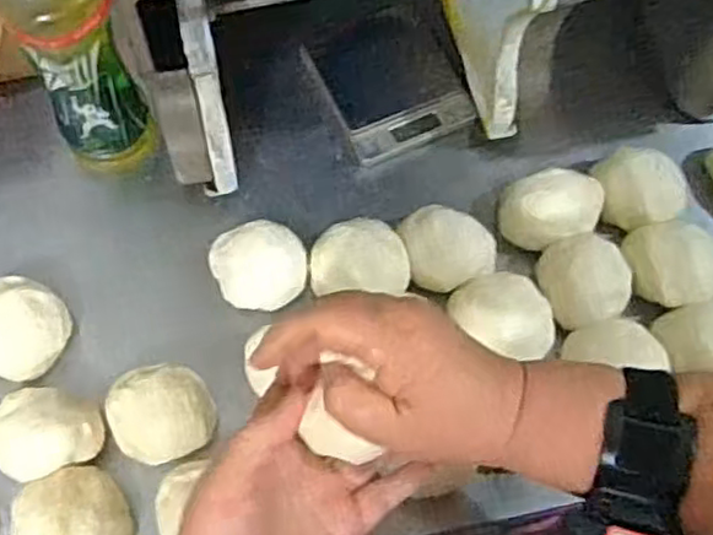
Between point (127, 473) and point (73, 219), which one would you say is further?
point (73, 219)

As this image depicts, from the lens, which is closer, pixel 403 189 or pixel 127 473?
pixel 127 473

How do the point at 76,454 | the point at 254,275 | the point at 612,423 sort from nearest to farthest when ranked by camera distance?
the point at 612,423 < the point at 76,454 < the point at 254,275

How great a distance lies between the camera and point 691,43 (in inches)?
24.76

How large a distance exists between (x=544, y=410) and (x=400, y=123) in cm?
34.6

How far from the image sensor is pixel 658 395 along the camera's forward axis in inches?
14.00

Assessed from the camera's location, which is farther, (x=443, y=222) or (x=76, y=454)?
(x=443, y=222)

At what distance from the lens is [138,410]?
0.527 meters

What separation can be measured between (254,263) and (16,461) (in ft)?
0.683

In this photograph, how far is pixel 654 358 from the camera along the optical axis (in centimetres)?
55.9

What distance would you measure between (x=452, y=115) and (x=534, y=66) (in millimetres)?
90

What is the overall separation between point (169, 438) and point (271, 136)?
25.4cm

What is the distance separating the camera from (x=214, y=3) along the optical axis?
55.1cm

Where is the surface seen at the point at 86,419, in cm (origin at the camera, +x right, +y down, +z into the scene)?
(-18.0, 10.1, 52.7)

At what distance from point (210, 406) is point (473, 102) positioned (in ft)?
1.045

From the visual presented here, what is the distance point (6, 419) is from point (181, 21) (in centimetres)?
27.5

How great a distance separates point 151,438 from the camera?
1.739 ft

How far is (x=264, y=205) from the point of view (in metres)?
0.628

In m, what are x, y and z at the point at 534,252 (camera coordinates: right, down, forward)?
(0.133, -0.011, 0.609)

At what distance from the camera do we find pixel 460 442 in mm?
357

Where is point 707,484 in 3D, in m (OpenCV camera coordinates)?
(0.146, 0.091, 0.340)

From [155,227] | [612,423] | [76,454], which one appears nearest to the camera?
[612,423]

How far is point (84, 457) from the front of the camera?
521 mm
